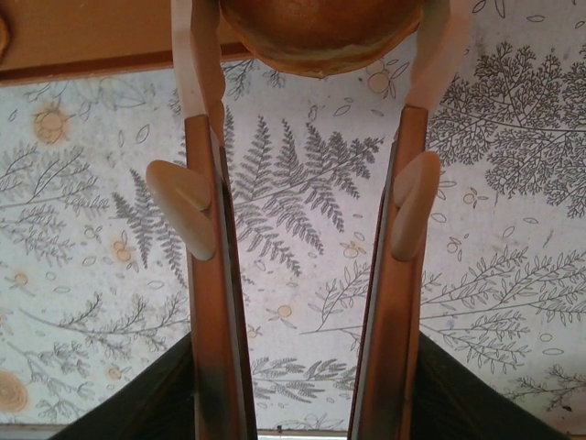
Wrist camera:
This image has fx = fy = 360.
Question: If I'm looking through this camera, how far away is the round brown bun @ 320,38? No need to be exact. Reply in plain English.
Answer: The camera sees the round brown bun @ 320,38 at a depth of 0.11m.

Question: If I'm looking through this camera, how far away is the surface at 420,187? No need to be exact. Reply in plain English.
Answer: The camera sees the surface at 420,187 at a depth of 0.07m.

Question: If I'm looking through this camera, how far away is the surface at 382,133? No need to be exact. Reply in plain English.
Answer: The camera sees the surface at 382,133 at a depth of 0.18m.

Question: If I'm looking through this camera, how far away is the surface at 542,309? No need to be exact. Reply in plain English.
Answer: The camera sees the surface at 542,309 at a depth of 0.20m.

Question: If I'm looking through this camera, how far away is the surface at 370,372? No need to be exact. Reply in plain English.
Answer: The camera sees the surface at 370,372 at a depth of 0.07m.

